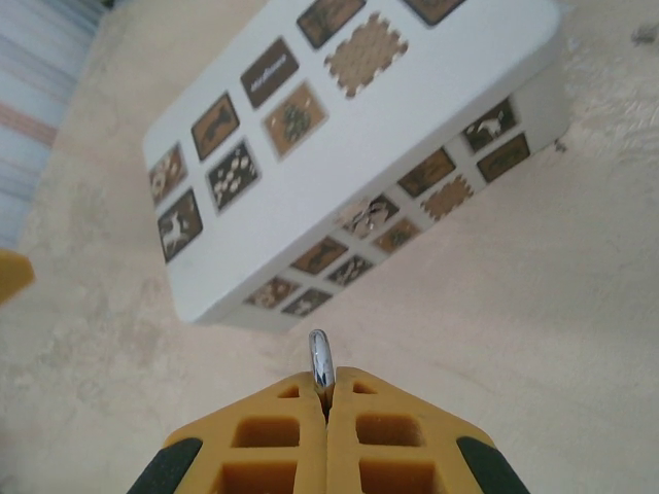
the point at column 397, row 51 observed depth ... 201 mm
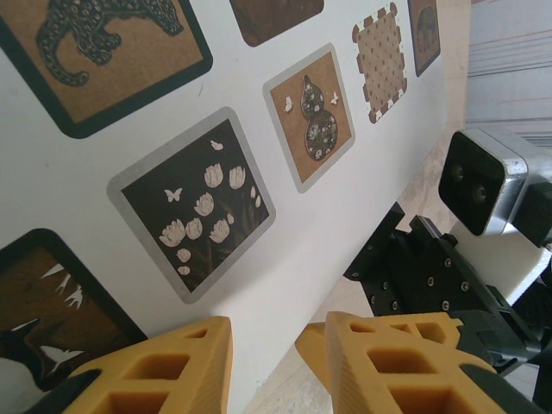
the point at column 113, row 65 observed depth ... 65 mm
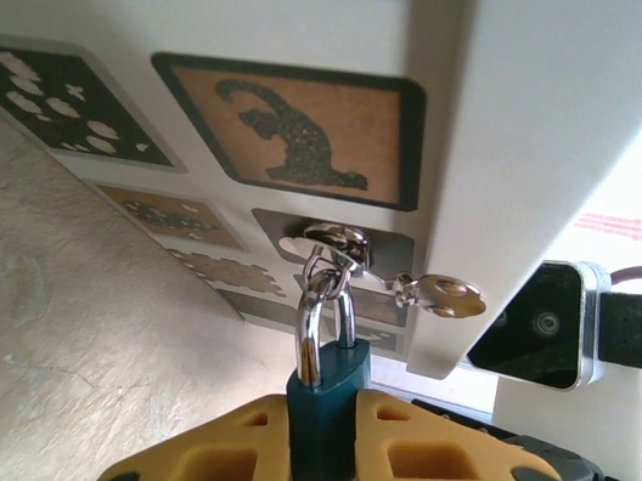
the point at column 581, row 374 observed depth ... 151 mm
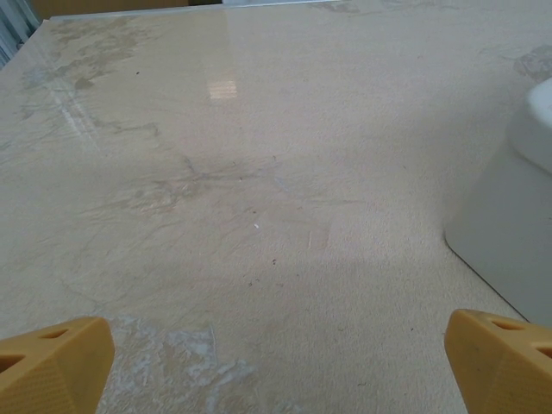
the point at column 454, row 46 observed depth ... 291 mm
